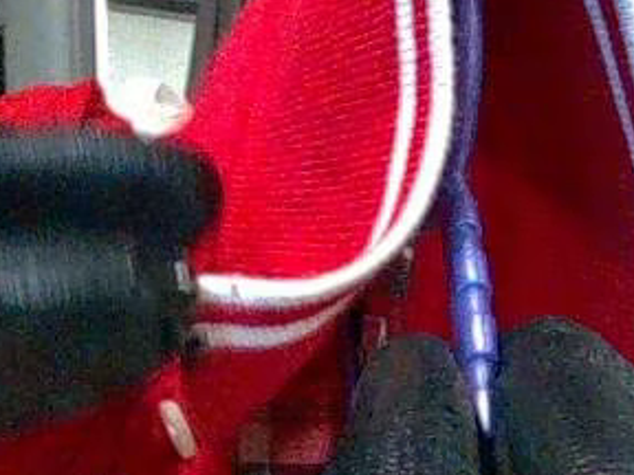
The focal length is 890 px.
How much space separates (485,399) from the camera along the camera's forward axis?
84 millimetres

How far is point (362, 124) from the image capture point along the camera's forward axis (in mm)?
112

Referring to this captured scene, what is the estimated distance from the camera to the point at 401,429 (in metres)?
0.070

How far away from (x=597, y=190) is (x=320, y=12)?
4.7 centimetres

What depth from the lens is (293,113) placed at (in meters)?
0.124

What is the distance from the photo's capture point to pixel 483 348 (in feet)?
0.297

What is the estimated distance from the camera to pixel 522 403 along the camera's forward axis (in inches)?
2.97

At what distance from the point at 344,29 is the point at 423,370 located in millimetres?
52

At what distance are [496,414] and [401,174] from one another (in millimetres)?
34

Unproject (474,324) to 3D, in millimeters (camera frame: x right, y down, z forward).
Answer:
(17, 9, 94)

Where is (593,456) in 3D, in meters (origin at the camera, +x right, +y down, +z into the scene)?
(0.021, 0.016, 0.065)

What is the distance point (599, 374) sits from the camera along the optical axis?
0.076 metres

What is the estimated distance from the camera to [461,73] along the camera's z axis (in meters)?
0.111

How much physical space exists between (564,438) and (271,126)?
73mm

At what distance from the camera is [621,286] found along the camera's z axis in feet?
0.424

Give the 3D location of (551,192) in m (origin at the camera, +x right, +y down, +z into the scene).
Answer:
(0.035, -0.007, 0.131)
